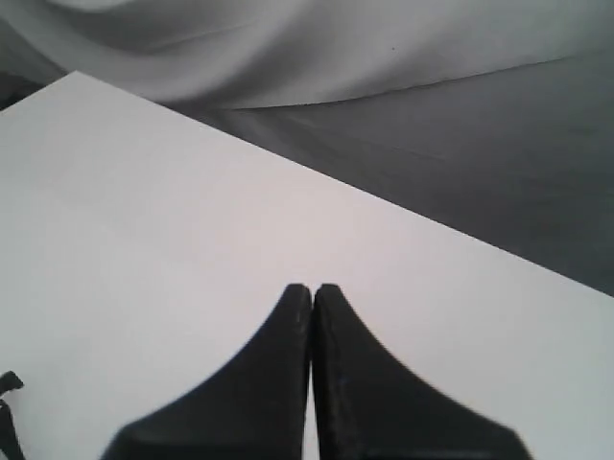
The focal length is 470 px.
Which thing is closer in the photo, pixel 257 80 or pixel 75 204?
pixel 75 204

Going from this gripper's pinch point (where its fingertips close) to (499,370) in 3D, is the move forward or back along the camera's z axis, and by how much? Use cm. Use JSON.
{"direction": "forward", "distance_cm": 34.5}

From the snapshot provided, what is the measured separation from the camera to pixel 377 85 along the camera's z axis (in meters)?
0.86

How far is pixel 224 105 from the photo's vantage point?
1122 mm

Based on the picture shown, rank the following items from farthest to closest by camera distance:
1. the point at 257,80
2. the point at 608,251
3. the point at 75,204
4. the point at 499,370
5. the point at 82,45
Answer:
1. the point at 82,45
2. the point at 257,80
3. the point at 608,251
4. the point at 75,204
5. the point at 499,370

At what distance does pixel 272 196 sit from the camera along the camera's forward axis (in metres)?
0.67

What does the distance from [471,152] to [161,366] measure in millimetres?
630

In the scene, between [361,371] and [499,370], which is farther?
[499,370]

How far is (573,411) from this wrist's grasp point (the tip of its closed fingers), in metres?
0.42

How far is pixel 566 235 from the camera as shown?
86.3cm

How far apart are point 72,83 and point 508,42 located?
32.34 inches

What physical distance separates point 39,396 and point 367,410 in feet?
1.81

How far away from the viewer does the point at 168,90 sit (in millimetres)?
1150

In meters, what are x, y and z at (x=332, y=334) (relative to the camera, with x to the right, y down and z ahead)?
(0.005, 0.024, 0.089)

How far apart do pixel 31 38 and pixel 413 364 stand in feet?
4.22

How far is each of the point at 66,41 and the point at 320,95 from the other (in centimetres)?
71.7

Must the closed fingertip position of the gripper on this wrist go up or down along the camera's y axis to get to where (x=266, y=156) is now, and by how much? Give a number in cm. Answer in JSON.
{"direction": "up", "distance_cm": 11.6}

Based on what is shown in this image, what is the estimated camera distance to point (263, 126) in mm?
1112

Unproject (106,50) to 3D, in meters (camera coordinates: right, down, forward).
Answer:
(-0.492, -0.391, 1.175)

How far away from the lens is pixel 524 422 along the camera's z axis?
0.43m

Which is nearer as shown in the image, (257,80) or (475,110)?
(475,110)

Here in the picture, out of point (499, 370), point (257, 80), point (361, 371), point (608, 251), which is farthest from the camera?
point (257, 80)

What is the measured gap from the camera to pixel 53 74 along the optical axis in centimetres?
132.6

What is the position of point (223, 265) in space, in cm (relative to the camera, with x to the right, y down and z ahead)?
(-10.4, 7.2, 59.6)

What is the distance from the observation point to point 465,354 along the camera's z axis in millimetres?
480

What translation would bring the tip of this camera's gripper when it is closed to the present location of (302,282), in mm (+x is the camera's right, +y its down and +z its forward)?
(-5, 54, 443)

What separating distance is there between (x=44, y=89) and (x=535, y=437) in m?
1.01
